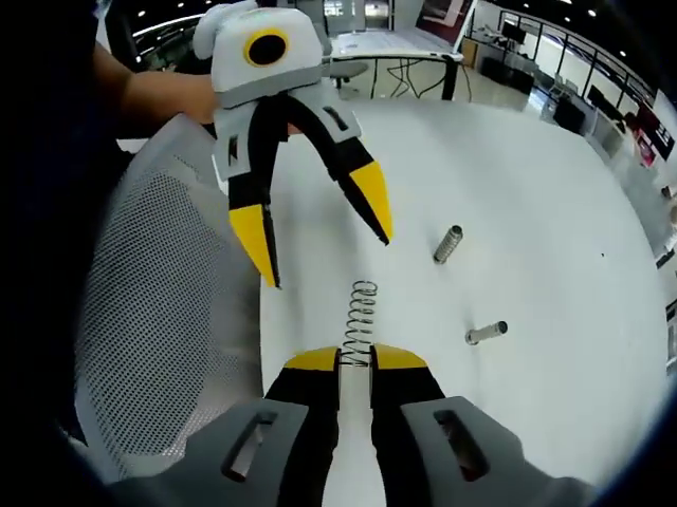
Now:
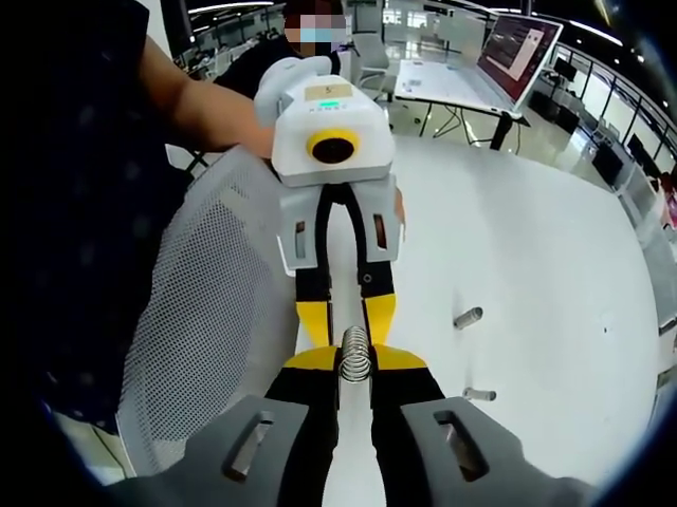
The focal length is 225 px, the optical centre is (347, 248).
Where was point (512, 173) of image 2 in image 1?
[467, 116]
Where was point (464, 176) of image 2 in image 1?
[417, 123]
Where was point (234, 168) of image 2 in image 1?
[176, 136]
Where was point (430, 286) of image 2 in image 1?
[398, 223]
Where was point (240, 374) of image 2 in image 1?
[206, 357]
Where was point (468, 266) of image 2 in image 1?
[436, 199]
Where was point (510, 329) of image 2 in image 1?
[500, 256]
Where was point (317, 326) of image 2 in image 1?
[252, 246]
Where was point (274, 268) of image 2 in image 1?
[227, 235]
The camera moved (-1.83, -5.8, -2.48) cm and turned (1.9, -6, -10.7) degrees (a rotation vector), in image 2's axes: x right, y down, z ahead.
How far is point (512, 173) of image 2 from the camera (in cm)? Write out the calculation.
Same point in image 1: (467, 116)
Lens distortion: too large to triangulate
Depth by eye ≈ 41.0 cm
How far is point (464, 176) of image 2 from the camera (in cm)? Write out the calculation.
Same point in image 1: (417, 123)
Lens distortion: too large to triangulate
Depth by eye ≈ 39.9 cm
